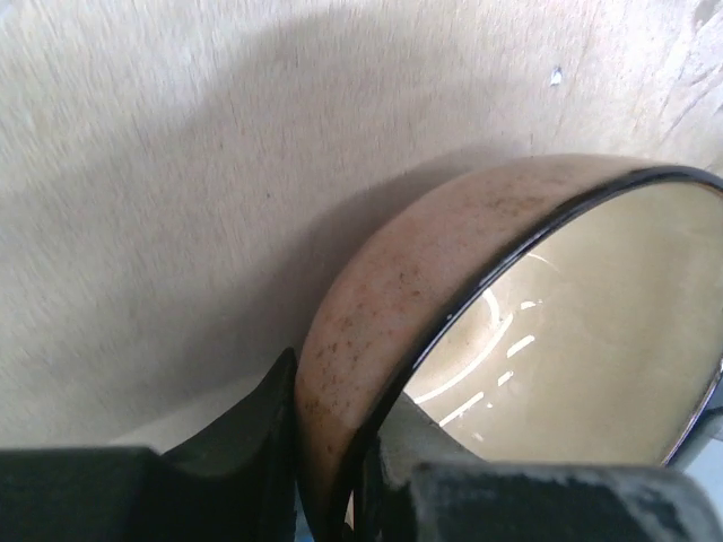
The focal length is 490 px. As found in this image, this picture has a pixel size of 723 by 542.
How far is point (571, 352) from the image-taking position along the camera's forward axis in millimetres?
174

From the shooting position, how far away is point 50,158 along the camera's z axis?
3.44 inches

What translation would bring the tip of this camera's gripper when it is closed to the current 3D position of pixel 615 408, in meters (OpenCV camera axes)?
(0.095, 0.021, 0.019)

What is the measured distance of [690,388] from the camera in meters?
0.154

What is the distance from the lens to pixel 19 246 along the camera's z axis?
0.092 m

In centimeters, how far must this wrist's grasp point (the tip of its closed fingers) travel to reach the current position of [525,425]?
7.8

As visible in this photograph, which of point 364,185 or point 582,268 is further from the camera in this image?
point 582,268

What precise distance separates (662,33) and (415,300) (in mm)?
157

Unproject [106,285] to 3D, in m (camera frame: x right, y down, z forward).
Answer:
(-0.056, 0.003, 0.106)

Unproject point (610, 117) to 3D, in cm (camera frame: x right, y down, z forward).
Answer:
(9.3, -5.7, 18.0)

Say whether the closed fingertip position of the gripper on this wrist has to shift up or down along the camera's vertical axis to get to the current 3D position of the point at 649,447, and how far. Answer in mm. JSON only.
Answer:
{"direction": "down", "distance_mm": 32}

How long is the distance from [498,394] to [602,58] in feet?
0.398

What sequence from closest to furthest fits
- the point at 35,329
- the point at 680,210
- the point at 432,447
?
the point at 432,447 → the point at 35,329 → the point at 680,210

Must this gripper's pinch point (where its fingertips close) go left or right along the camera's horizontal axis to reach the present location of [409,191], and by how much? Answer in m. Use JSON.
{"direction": "right", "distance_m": 0.021}

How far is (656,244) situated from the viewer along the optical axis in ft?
0.471

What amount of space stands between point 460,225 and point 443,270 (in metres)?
0.012

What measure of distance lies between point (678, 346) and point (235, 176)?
147mm

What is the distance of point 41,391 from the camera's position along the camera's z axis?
110mm

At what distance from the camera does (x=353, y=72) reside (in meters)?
0.112

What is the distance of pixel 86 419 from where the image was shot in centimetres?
12.1

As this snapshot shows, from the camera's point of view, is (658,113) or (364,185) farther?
(658,113)

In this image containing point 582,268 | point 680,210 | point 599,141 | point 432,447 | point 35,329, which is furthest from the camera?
point 599,141

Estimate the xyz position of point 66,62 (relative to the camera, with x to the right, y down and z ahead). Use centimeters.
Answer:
(-5.0, -3.5, 8.1)

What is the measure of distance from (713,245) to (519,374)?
76mm

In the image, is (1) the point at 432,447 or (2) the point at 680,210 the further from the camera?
(2) the point at 680,210

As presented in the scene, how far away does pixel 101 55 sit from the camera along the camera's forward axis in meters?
0.084
